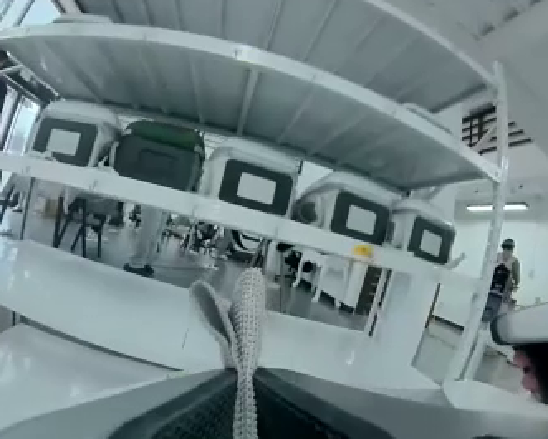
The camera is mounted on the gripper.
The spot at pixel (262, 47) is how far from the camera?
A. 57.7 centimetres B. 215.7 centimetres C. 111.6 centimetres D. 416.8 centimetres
C. 111.6 centimetres
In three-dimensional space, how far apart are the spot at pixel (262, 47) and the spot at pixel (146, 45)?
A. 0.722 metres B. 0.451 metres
A. 0.722 metres
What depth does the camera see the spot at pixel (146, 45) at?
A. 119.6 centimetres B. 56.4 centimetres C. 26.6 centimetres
B. 56.4 centimetres
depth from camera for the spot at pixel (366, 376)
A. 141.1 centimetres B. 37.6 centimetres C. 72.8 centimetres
C. 72.8 centimetres
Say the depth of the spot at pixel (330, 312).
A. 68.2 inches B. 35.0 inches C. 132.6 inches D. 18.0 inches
C. 132.6 inches
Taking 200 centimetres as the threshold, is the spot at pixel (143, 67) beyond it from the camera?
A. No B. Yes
A. No
